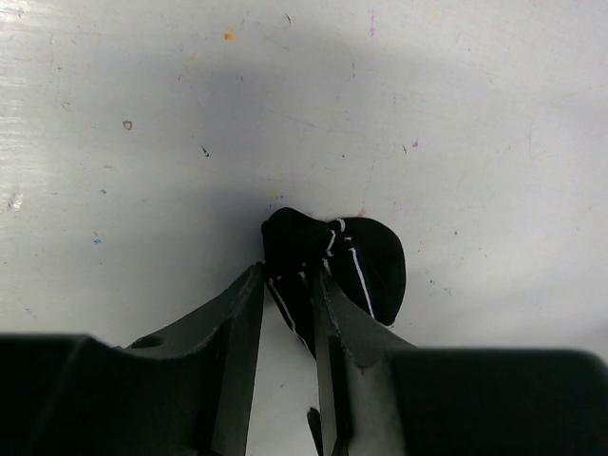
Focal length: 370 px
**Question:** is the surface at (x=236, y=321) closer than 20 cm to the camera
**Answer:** yep

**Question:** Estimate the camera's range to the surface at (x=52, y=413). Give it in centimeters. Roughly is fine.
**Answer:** 3 cm

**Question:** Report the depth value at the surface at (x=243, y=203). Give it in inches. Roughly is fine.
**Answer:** 6 in

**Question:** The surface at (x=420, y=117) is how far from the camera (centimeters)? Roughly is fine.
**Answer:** 17 cm

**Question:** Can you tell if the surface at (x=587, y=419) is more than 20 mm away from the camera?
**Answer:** yep

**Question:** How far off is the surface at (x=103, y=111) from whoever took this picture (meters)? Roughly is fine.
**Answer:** 0.11 m

